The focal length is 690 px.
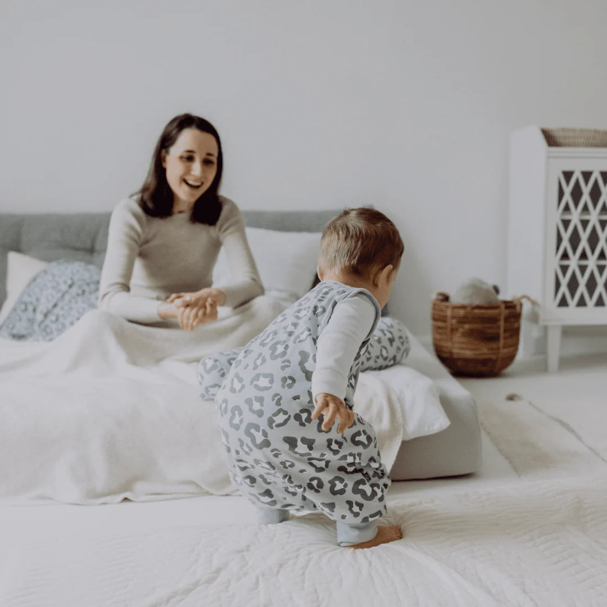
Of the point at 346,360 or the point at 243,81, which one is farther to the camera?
the point at 243,81

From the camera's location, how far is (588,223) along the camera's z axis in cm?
283

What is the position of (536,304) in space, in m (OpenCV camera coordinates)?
(0.96, 0.01, 2.83)

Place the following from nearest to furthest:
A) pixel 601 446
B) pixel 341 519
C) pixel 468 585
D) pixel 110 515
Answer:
pixel 468 585 → pixel 341 519 → pixel 110 515 → pixel 601 446

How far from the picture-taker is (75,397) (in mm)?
1588

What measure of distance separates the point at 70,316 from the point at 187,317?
0.66 m

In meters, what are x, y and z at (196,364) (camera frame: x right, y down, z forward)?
(-0.29, 0.16, 1.85)

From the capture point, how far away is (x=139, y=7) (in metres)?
2.88

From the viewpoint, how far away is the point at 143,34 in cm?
289

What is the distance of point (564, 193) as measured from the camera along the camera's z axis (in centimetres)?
277

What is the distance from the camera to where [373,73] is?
299 centimetres

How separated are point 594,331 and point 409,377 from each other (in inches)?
74.2

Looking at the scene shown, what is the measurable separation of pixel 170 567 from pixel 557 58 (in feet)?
9.27

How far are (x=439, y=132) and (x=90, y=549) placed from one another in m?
2.45

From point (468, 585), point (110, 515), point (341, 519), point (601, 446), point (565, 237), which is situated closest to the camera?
point (468, 585)

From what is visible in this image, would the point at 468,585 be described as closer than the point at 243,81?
Yes

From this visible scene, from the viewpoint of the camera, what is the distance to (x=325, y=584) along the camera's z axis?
1003mm

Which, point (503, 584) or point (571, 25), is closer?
point (503, 584)

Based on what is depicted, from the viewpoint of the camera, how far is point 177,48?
2.91 meters

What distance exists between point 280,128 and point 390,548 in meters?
2.19

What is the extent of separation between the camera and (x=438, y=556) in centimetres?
110

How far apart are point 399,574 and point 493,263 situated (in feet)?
7.61

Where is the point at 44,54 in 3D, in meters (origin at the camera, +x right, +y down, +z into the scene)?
(-1.08, -1.04, 2.89)
